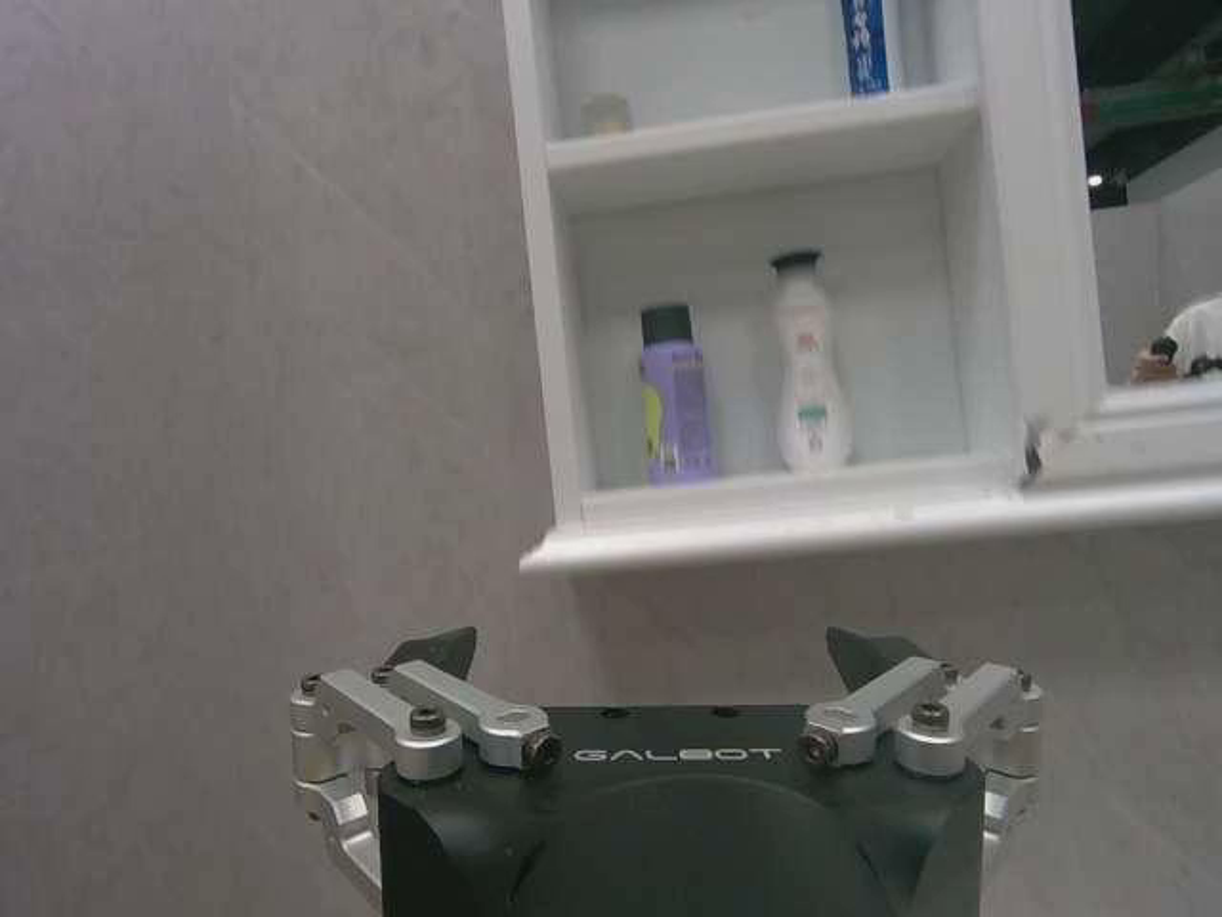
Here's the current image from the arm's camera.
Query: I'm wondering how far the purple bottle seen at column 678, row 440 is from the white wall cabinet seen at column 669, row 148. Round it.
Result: about 0.18 m
